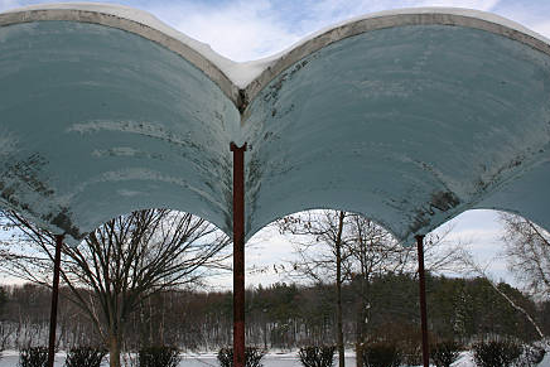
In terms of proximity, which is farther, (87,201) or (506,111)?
(87,201)

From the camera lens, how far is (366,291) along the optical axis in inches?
866

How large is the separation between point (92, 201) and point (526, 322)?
39.4 m

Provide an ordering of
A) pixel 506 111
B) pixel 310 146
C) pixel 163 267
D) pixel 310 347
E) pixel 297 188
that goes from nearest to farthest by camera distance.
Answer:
pixel 506 111 → pixel 310 146 → pixel 297 188 → pixel 310 347 → pixel 163 267

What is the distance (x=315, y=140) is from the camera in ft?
22.4

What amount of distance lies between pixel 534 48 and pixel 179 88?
3.31 m

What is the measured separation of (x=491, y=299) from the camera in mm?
41486

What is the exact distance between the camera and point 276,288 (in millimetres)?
55103

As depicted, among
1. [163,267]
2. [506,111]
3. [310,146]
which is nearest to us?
[506,111]

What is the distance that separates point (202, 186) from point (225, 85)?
151 inches

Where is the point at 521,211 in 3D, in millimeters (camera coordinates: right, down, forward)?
(4593, 506, 9871)

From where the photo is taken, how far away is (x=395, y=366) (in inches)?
577

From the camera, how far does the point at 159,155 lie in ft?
23.9

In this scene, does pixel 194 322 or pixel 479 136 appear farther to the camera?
pixel 194 322

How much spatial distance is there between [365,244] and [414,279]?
6914mm

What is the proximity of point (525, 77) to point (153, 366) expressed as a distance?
10.6m

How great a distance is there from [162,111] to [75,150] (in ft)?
6.92

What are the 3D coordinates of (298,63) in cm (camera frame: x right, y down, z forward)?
(20, -106, 448)

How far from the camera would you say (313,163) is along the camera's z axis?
7682mm

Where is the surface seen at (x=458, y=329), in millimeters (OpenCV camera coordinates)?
(13607, 10850, 39533)

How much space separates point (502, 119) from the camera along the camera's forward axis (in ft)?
19.8

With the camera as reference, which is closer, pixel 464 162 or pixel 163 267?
pixel 464 162

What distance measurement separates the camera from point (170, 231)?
1831 centimetres
